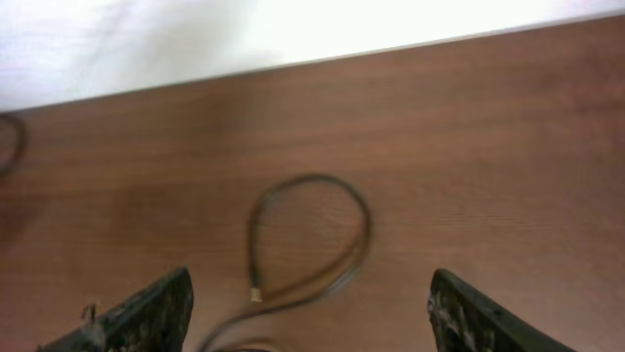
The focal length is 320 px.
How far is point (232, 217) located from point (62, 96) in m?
0.365

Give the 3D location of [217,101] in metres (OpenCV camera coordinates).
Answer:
(-0.128, -0.101, 0.437)

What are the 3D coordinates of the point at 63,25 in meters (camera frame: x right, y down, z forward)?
(-0.273, -0.165, 0.348)

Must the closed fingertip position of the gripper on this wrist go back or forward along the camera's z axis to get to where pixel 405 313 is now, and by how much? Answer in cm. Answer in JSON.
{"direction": "forward", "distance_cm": 22.1}

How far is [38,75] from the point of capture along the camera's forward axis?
442mm

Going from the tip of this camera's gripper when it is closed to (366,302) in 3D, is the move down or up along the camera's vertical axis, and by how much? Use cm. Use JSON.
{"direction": "down", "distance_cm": 9.7}

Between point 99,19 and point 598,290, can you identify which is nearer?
point 598,290

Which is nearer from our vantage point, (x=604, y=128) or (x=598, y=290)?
(x=598, y=290)

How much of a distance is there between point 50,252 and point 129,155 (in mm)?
177

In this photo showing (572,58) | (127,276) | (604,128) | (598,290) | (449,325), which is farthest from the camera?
(127,276)

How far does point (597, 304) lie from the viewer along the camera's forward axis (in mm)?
280

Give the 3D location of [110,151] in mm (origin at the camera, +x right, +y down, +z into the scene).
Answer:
(-293, -35, 464)

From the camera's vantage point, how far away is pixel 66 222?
1.484 ft

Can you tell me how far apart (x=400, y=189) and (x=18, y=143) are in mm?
611

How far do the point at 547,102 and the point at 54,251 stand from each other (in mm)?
651

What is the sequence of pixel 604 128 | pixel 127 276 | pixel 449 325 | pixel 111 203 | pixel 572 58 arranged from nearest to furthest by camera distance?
pixel 449 325 < pixel 604 128 < pixel 572 58 < pixel 127 276 < pixel 111 203

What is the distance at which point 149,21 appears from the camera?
343mm

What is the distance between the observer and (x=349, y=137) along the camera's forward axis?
376 millimetres

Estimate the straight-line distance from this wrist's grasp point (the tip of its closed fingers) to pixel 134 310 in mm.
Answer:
47

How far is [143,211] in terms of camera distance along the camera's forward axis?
1.390ft

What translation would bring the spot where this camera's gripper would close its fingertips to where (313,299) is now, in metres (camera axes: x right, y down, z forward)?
(0.005, 0.100, 0.246)

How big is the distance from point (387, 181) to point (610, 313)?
8.84 inches

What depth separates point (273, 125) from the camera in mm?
406

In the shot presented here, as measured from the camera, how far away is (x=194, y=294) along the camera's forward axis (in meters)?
0.376

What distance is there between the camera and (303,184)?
0.376 metres

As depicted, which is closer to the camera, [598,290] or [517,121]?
[598,290]

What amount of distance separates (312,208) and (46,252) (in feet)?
1.296
